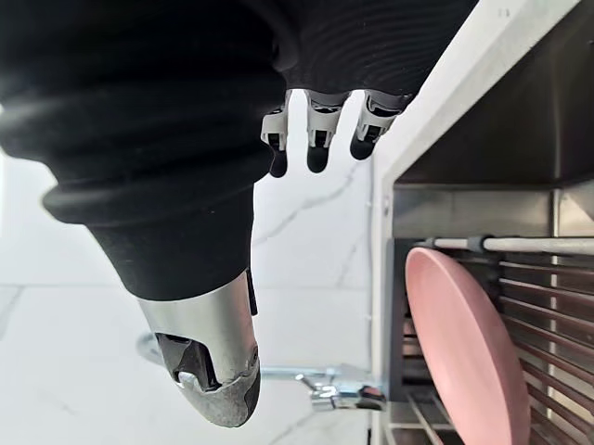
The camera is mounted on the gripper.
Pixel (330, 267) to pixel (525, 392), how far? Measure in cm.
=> about 36.4cm
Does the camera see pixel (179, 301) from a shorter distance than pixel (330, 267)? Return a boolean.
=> true
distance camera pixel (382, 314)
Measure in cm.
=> about 38.0cm
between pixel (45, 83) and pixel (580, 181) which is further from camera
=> pixel (580, 181)
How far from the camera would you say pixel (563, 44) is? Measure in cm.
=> about 10.6cm
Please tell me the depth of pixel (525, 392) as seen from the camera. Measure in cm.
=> about 17.6cm
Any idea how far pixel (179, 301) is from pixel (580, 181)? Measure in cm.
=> about 41.3cm
